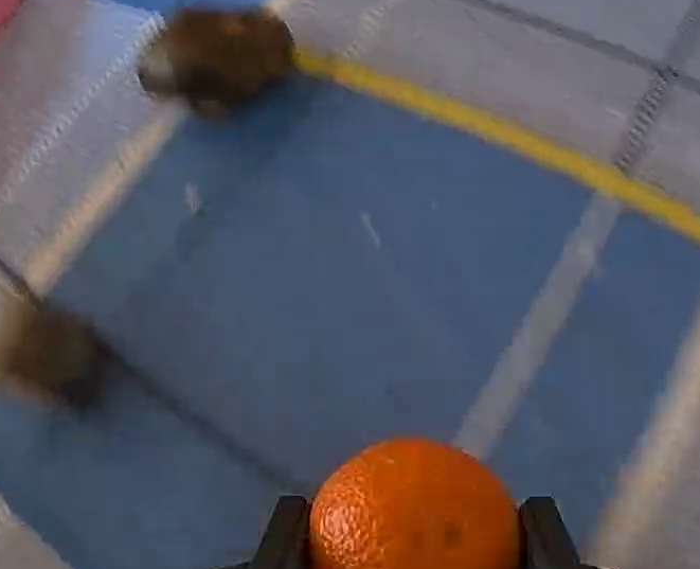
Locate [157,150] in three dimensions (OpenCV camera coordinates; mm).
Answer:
(-62, -43, 200)

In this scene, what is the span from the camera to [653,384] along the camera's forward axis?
0.140 m

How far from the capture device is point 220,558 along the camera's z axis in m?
0.141

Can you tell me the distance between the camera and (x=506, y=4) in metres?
0.202

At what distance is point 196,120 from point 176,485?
0.114 metres

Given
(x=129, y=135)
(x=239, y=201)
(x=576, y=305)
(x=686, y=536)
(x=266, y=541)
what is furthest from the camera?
(x=129, y=135)

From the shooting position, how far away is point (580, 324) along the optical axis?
150 mm

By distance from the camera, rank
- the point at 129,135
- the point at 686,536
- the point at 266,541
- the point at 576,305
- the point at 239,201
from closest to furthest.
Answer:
1. the point at 266,541
2. the point at 686,536
3. the point at 576,305
4. the point at 239,201
5. the point at 129,135

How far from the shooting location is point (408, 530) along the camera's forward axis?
97 mm

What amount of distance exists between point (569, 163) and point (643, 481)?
88 mm

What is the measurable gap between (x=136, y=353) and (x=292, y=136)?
78 mm

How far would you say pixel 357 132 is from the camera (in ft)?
0.617

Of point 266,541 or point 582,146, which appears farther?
point 582,146

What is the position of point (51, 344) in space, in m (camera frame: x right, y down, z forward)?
(-0.073, 0.013, 0.147)

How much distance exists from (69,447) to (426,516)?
108mm

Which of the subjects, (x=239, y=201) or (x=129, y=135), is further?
(x=129, y=135)

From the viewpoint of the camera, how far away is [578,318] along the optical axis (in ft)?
0.496

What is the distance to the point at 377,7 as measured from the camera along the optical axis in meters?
0.211

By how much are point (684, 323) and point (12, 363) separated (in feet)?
0.541

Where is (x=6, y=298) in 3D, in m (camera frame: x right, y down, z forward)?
(-0.109, 0.002, 0.186)

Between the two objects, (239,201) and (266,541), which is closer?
(266,541)

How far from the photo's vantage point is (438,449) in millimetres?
110

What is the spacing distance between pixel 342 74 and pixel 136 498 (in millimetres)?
138
